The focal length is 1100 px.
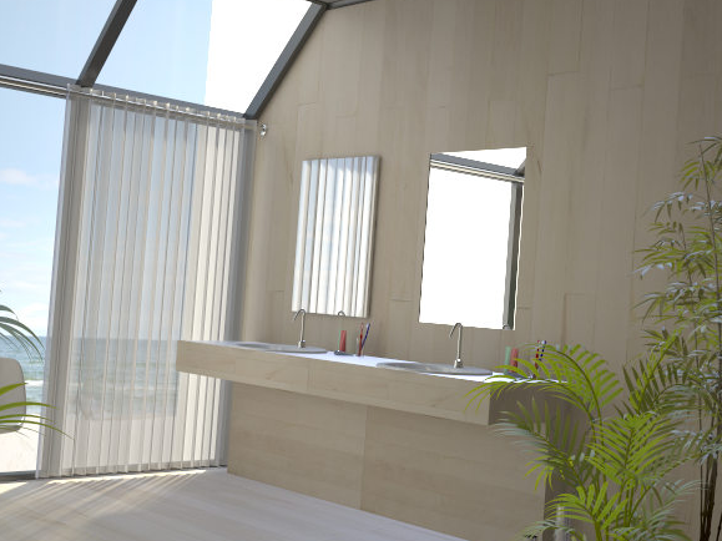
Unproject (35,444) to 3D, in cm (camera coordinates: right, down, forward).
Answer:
(-455, 244, 1598)

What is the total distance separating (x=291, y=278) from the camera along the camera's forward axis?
647cm

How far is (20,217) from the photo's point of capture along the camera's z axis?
52.1ft

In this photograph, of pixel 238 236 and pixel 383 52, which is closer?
pixel 383 52

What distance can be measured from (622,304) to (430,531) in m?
1.46

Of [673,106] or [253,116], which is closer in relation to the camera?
[673,106]

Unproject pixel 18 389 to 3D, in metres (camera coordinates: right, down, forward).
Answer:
(-1.66, 0.58, 5.55)

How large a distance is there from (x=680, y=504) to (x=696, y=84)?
5.66ft

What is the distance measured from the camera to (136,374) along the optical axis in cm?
630

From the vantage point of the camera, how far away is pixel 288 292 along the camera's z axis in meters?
6.48

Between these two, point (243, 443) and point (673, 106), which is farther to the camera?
point (243, 443)

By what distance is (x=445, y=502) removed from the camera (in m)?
5.21

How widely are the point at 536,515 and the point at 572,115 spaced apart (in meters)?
1.80

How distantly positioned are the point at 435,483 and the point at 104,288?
216cm

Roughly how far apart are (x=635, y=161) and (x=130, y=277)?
293 centimetres

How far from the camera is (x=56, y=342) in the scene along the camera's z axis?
5952 mm

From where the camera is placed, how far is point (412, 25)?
5.82m

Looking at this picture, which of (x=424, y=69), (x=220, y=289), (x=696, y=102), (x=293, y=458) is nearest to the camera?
(x=696, y=102)

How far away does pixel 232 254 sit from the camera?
6.64m

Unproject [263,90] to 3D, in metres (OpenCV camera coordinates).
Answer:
(-0.58, -1.09, 6.73)

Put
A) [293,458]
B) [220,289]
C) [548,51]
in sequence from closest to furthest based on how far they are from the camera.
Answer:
1. [548,51]
2. [293,458]
3. [220,289]

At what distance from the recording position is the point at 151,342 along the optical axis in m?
6.34

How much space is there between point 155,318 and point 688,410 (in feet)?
12.0
